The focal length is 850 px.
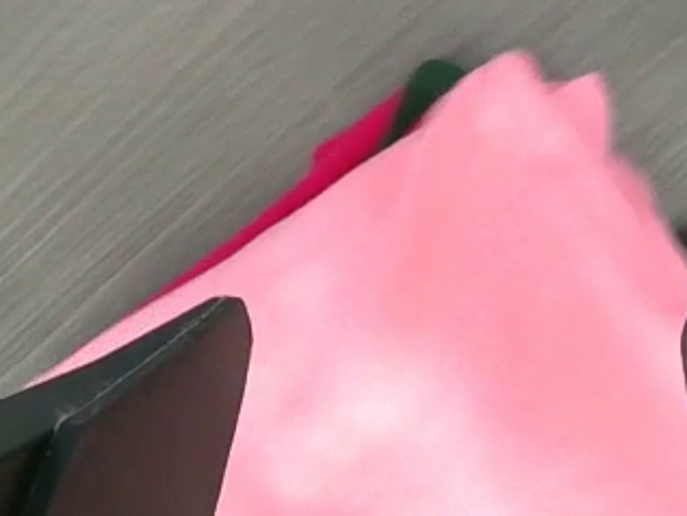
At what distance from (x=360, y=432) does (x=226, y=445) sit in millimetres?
115

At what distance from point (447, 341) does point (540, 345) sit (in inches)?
1.07

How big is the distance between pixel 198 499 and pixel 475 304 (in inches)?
4.90

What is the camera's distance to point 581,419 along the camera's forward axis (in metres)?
0.23

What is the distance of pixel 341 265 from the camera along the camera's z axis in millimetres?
260

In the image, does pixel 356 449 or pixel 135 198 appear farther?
pixel 135 198

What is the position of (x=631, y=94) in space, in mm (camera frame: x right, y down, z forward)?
(103, -59, 291)

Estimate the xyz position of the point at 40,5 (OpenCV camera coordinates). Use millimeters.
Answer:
(-123, -104, 366)

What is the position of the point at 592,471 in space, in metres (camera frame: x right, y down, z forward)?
(0.070, 0.060, 0.232)

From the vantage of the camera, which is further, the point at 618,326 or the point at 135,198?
the point at 135,198

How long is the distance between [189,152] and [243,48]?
4.7cm

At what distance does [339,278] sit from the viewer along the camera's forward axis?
10.22 inches

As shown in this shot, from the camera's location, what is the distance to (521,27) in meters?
0.30

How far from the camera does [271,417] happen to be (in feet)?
0.88

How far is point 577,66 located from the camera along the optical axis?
29.6 cm

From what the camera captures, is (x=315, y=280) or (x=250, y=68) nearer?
(x=315, y=280)

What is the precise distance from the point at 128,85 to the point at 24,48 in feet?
0.16

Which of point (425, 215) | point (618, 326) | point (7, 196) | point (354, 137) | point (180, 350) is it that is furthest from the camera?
point (7, 196)

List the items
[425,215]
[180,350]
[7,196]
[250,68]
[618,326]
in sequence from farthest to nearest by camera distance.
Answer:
[7,196] > [250,68] > [425,215] > [618,326] > [180,350]

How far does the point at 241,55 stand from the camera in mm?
339

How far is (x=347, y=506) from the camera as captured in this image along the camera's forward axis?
0.858ft

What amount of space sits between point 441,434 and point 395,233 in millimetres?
60

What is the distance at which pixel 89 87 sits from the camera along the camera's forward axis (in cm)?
36.3
